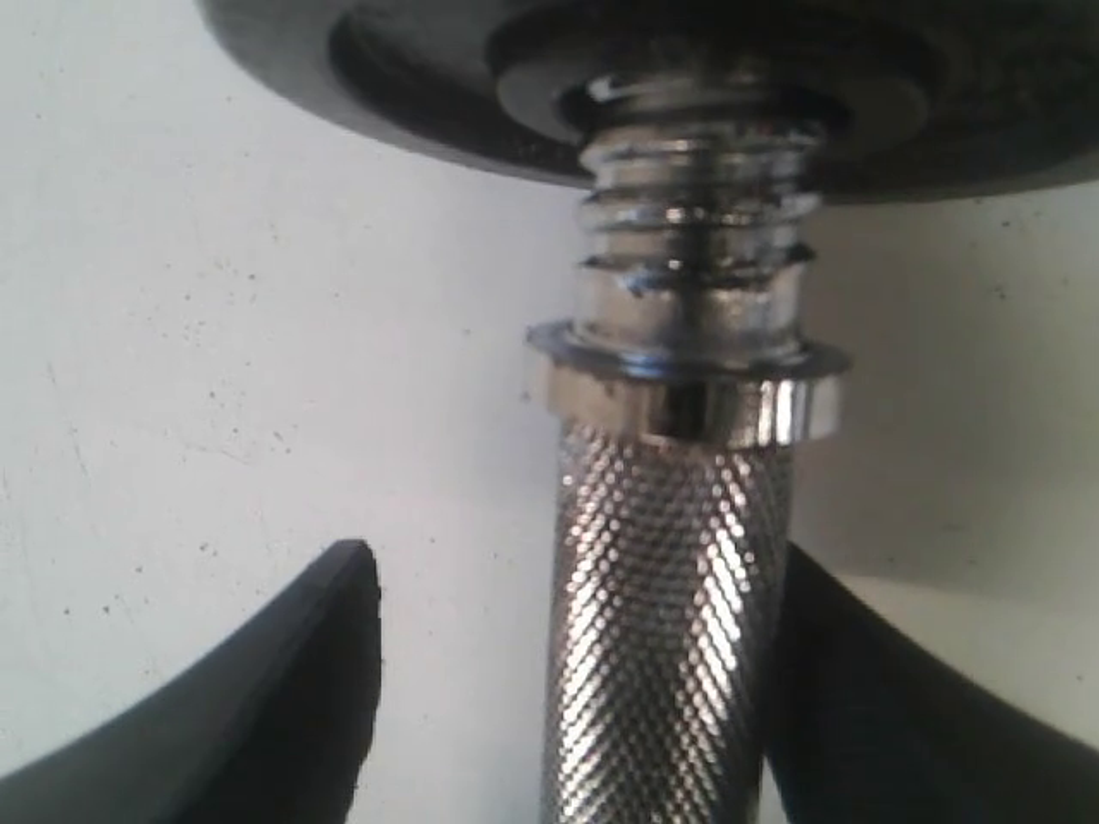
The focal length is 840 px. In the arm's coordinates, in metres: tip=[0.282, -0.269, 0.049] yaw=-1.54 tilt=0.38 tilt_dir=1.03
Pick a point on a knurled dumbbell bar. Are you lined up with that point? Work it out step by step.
Knurled dumbbell bar: pixel (670, 637)
Where the gripper would land: (615, 524)
Gap right in the image ≈ 0.020 m
Gap up in the image ≈ 0.011 m, ignoring height (the point only appears below the landing spot because of the viewpoint)
Image right, in the arm's axes = (cos(yaw), sin(yaw)) = (cos(-1.54), sin(-1.54)) = (0.031, -1.000)
Image up, in the arm's axes = (-sin(yaw), cos(yaw)) = (1.000, 0.031)
Move = gap right · image right + gap up · image up = 0.020 · (0.031, -1.000) + 0.011 · (1.000, 0.031) = (0.012, -0.020) m
Goal = tip + move = (0.282, -0.269) + (0.012, -0.020) = (0.294, -0.289) m
Length of the move = √(0.012² + (-0.020)²) = 0.023 m
Lined up (within 0.02 m)? 0.023 ≥ 0.02, so no
